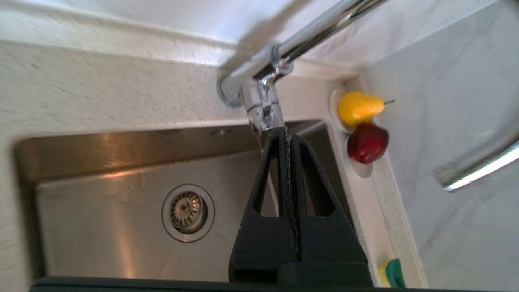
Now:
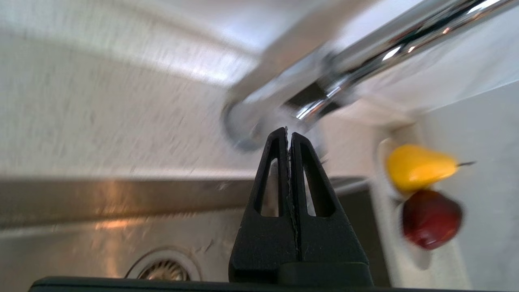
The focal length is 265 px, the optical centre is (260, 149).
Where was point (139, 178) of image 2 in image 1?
[178, 127]
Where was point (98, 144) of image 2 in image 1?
[156, 110]
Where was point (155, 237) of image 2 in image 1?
[179, 176]
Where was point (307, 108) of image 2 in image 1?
[266, 78]
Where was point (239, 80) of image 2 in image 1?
[226, 63]
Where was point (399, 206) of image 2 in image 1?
[347, 137]
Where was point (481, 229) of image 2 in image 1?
[404, 147]
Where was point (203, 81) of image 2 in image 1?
[202, 65]
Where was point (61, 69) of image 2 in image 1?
[129, 71]
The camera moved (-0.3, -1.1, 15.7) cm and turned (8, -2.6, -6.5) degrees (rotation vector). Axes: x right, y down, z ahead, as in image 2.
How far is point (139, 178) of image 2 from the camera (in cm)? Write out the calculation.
Match in image 1: (178, 127)
Lens distortion: small
Corrected for the turn = (178, 127) rotated by (-8, 2.6, 6.5) degrees = (192, 156)
Disparity in x = 192 − 139 = 53 px
Pixels from centre = 192 − 260 = -68 px
Depth = (focal length × move right − pixels from centre × move ahead) ÷ disparity = (265 × (-0.3) − (-68) × 15.7) ÷ 53 = (-79.5 − (-1067.6)) ÷ 53 = 988.1 ÷ 53 = 18.6 cm
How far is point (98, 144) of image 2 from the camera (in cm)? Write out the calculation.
Match in image 1: (156, 110)
Lens distortion: small
Corrected for the turn = (156, 110) rotated by (-8, 2.6, 6.5) degrees = (174, 137)
Disparity in x = 174 − 98 = 76 px
Pixels from centre = 174 − 260 = -86 px
Depth = (focal length × move right − pixels from centre × move ahead) ÷ disparity = (265 × (-0.3) − (-86) × 15.7) ÷ 76 = (-79.5 − (-1350.2)) ÷ 76 = 1270.7 ÷ 76 = 16.7 cm
